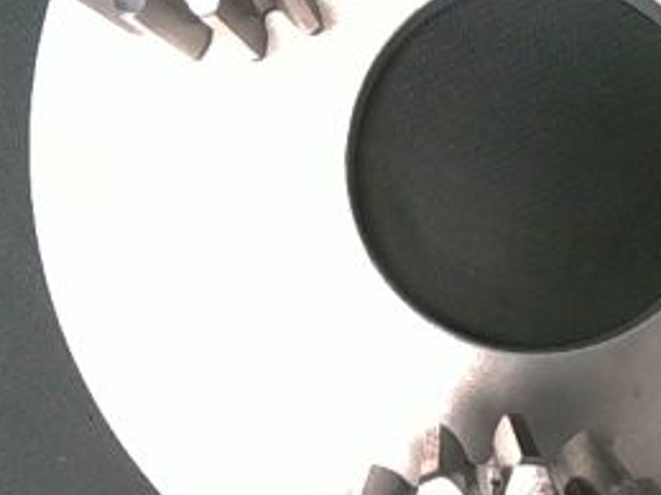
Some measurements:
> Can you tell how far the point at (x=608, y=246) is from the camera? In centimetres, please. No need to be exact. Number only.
13
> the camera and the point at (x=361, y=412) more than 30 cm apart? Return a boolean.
False
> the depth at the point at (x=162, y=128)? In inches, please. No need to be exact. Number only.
5
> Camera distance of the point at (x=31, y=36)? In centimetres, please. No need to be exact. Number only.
14
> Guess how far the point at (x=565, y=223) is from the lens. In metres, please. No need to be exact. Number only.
0.13
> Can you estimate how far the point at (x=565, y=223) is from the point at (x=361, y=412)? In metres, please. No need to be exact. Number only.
0.04
